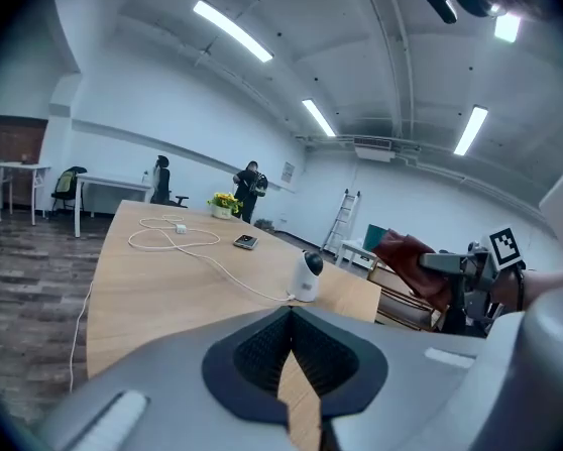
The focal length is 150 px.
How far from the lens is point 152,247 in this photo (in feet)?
1.103

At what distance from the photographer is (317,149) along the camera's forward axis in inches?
182.22

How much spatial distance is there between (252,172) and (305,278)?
2.732 meters

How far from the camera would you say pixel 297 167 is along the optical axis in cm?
467.3

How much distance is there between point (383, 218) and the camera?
3.331 meters

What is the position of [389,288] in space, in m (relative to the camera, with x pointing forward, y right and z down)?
(0.933, 0.809, 0.465)

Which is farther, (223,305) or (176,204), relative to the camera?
(176,204)

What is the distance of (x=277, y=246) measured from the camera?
0.740 meters

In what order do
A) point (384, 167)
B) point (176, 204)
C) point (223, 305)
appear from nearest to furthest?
point (223, 305)
point (176, 204)
point (384, 167)

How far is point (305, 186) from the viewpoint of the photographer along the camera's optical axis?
4756 mm

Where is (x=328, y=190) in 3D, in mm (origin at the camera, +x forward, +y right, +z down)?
(4274, 1358, -1042)

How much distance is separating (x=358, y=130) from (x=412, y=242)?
427.3 cm

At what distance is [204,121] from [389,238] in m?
3.347

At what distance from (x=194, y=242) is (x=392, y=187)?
428.0cm

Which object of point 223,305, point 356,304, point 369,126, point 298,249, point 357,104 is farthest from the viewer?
point 369,126

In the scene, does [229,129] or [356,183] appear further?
[356,183]

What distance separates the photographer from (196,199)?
288.9cm

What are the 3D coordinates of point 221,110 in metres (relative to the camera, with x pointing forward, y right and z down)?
(2.523, -1.193, -2.265)

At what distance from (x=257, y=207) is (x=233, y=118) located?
221.3cm

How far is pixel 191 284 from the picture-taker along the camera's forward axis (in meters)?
0.271

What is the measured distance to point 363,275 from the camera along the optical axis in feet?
9.357

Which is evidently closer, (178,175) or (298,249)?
(298,249)

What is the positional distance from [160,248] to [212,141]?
3.046 meters
